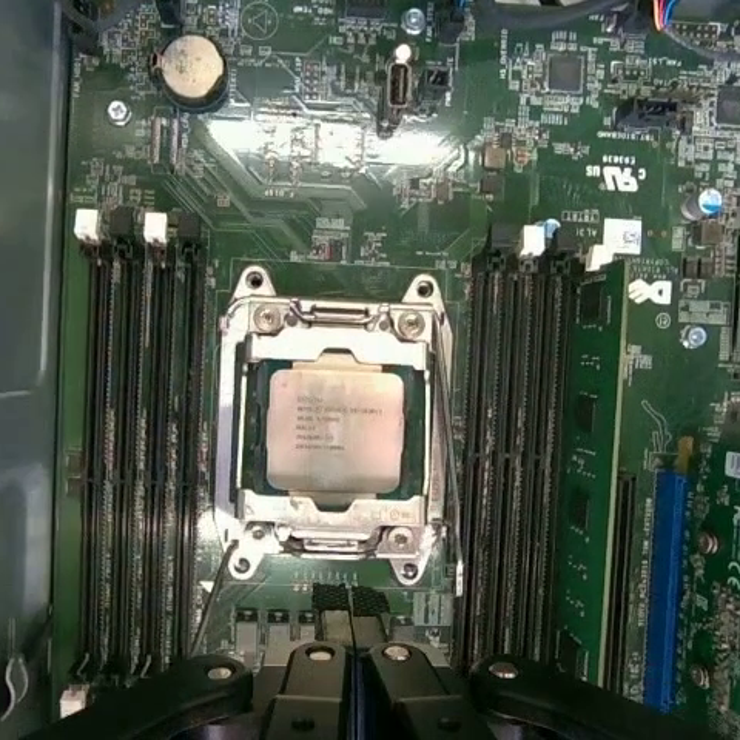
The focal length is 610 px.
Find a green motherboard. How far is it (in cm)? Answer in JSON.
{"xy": [600, 389], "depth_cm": 18.2}
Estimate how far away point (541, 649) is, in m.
0.206
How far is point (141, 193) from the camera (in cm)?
20.1
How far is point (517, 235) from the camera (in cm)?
19.1
